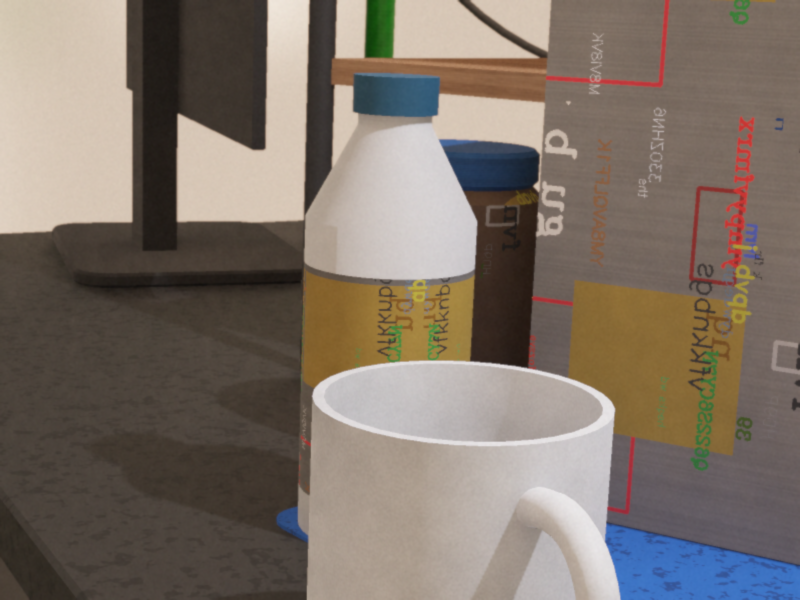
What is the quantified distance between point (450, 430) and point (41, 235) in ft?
2.478

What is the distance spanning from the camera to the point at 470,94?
631 millimetres

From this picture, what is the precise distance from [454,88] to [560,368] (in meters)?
0.179

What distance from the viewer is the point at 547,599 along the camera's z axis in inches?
13.44

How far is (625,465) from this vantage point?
1.659 ft

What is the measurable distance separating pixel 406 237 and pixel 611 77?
0.320 feet

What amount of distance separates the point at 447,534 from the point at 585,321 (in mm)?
188

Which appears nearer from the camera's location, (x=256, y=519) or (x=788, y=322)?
(x=788, y=322)

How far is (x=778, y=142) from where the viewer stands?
1.507ft

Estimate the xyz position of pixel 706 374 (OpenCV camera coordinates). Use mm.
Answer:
(109, 26, 485)

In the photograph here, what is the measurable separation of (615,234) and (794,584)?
136 mm

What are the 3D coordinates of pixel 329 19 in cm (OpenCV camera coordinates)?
(-3.5, -13.9, 67.5)

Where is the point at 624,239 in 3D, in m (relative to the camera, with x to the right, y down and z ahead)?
(0.081, -0.022, 0.492)

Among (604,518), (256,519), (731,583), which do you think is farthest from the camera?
(256,519)

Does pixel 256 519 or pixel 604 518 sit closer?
pixel 604 518

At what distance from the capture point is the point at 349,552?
13.56 inches

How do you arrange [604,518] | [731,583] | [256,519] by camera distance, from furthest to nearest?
[256,519], [731,583], [604,518]

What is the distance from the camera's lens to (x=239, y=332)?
0.796 metres

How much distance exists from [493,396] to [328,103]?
0.316 metres

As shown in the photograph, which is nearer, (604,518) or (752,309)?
(604,518)

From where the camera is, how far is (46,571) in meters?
0.470

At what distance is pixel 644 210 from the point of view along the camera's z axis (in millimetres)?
486

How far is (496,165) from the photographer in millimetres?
536
